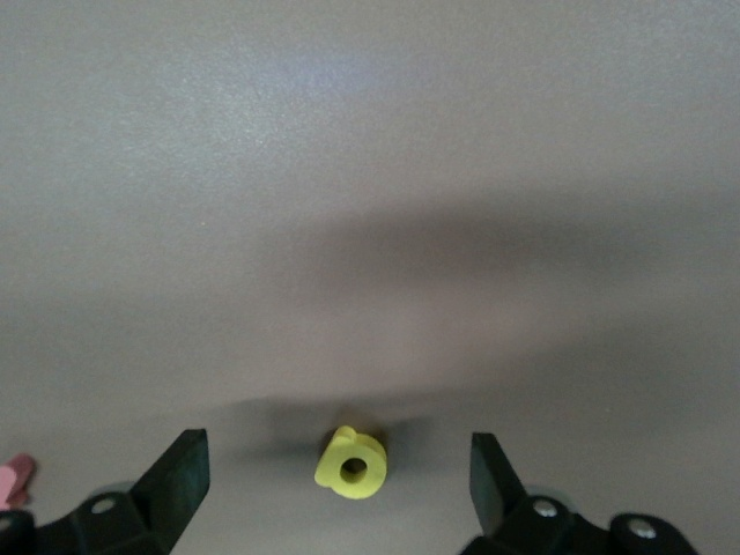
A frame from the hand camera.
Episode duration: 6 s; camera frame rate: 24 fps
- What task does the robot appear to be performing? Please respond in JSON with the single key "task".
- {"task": "positioning an open gripper around a small yellow object, apparently to pick it up"}
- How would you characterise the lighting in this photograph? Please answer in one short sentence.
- The lighting is dim and uneven, with a soft glare at the upper left and blurred shadows across the surface.
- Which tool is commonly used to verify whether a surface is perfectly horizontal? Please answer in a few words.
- A spirit level.
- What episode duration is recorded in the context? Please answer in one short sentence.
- The recorded episode duration is 6 s.
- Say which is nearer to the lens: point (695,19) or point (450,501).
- It's point (695,19).
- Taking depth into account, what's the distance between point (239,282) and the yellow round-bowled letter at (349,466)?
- approx 3 in
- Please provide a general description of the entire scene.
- Two dark gripper fingers with visible metal fasteners extend from the bottom of the view over a plain grey surface. A small yellow piece with a round hole lies between them, and part of a pink object is visible at the left edge. Soft shadows fall across the otherwise empty surface.
